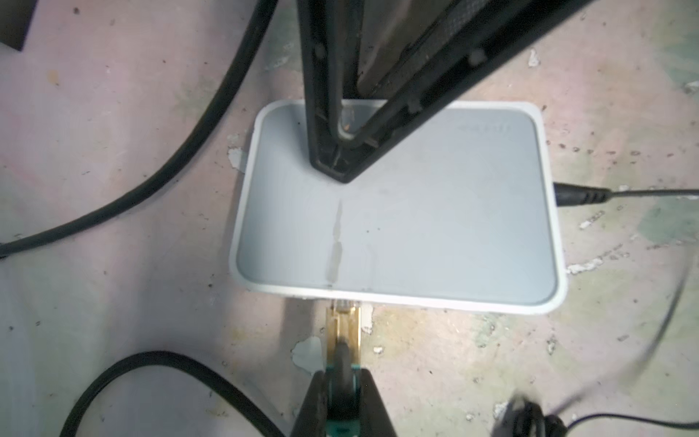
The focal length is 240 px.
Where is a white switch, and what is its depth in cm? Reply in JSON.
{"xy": [397, 211], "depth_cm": 9.6}
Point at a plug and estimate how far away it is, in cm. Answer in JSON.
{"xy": [342, 329], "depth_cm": 9.2}
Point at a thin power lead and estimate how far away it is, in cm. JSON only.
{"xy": [579, 195], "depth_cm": 10.5}
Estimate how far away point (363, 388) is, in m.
0.082
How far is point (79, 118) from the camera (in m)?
0.129
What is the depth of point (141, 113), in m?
0.125
